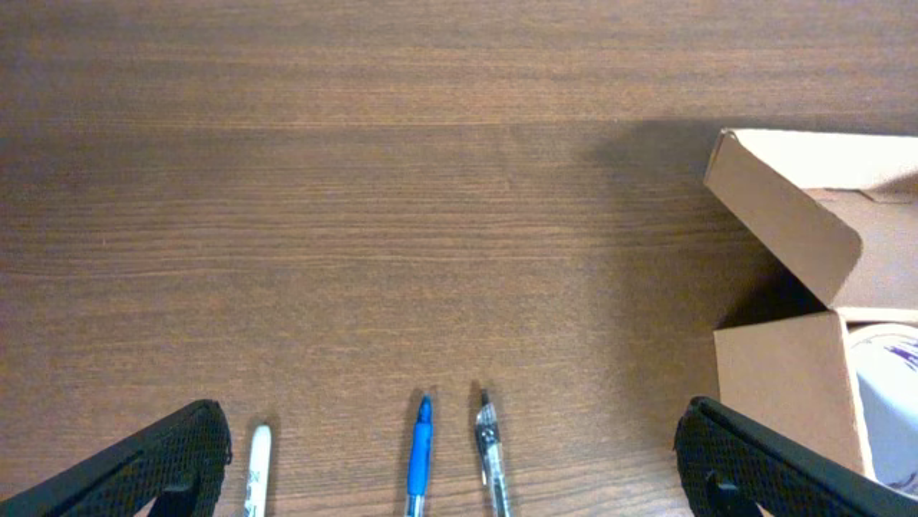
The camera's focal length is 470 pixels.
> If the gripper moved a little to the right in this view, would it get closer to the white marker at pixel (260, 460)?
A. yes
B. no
B
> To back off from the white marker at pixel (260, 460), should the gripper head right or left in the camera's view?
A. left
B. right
B
